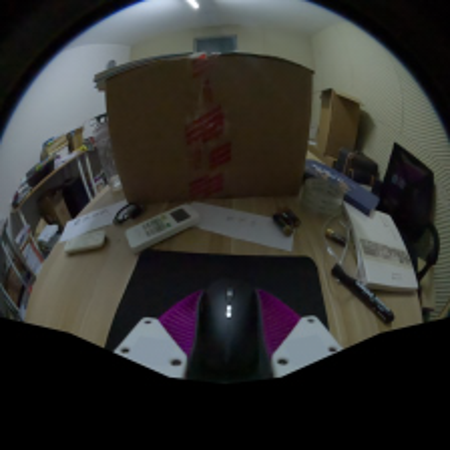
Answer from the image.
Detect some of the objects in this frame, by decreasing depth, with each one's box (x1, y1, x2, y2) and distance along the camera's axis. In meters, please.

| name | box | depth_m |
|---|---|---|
| large cardboard box | [317, 88, 362, 159] | 1.256 |
| white paper sheet | [60, 201, 127, 241] | 0.337 |
| clear plastic container | [94, 123, 123, 191] | 0.328 |
| clear plastic container | [301, 179, 346, 215] | 0.310 |
| white paper sheet | [191, 203, 293, 251] | 0.302 |
| large cardboard box | [94, 54, 313, 203] | 0.278 |
| black marker pen | [325, 229, 346, 247] | 0.276 |
| white remote control | [127, 205, 199, 253] | 0.266 |
| white remote control | [64, 231, 104, 255] | 0.261 |
| black mouse pad | [104, 249, 327, 350] | 0.210 |

